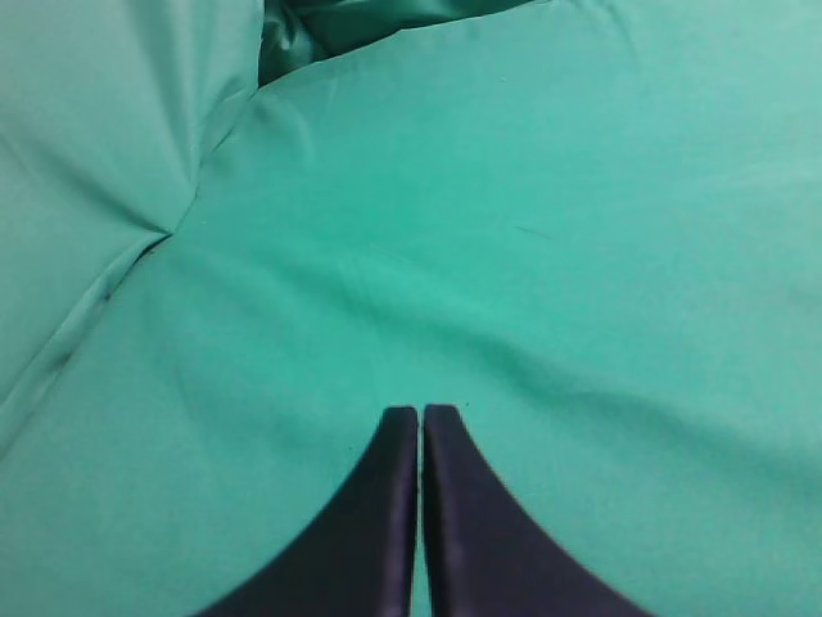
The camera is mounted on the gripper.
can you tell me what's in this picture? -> a wide stretch of green fabric with soft folds fills the view, and two dark pointed gripper tips poke up from the bottom edge.
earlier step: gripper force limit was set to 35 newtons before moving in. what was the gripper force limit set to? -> it was set to 35 newtons.
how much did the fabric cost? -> can't tell from a photo
How far am I from the cloth at x=167, y=230, measured at the fingertips? -> 14.4 inches.
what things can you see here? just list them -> green fabric, dark gripper tips
